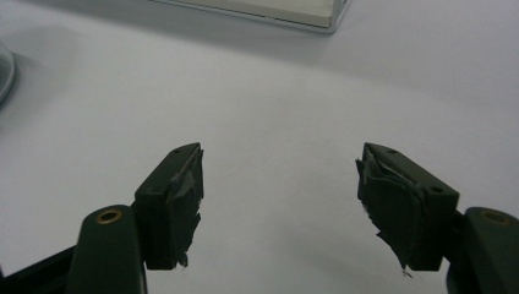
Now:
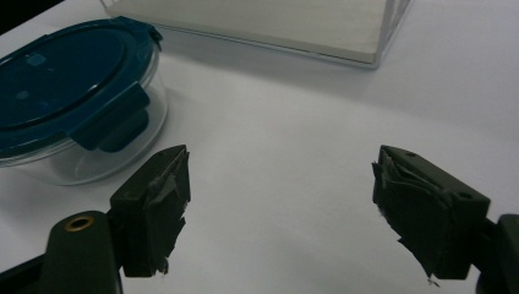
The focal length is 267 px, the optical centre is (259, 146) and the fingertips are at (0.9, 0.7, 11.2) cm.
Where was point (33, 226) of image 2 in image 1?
out of view
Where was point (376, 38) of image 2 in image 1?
[331, 1]
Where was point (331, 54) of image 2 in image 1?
[285, 18]
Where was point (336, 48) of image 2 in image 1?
[290, 12]
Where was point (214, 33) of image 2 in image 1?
out of view
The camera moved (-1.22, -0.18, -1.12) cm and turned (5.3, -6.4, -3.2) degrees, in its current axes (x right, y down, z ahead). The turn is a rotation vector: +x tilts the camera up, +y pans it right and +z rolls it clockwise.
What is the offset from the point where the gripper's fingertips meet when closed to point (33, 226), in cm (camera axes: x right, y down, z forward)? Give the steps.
In image 1: out of view, so can't triangulate
Depth ≈ 19.6 cm
Right of the camera = (x − centre x) × depth / focal length = (33 − 259) × 19.6 / 267 = -16.6 cm
Down from the camera = (y − centre y) × depth / focal length = (226 − 146) × 19.6 / 267 = 5.9 cm
Offset = (right, down, depth) − fingertips = (-16.6, 5.9, 19.6) − (0.9, 0.7, 11.2) = (-17.5, 5.2, 8.4) cm
Between the fingers? no
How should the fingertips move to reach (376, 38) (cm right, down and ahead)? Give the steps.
In image 1: (331, 1)
Lens distortion: small
Without the rotation = (331, 1) rotated by (-5.3, 6.4, 3.2) degrees = (367, 32)
Shift in x = 367 − 376 = -9 px, too small to triangulate
Depth ≈ 23.9 cm
Right of the camera ≈ 10.6 cm
Down from the camera ≈ -9.8 cm
Offset = (right, down, depth) − fingertips = (10.6, -9.8, 23.9) − (0.9, 0.7, 11.2) = (9.7, -10.5, 12.7) cm
Between the fingers? no
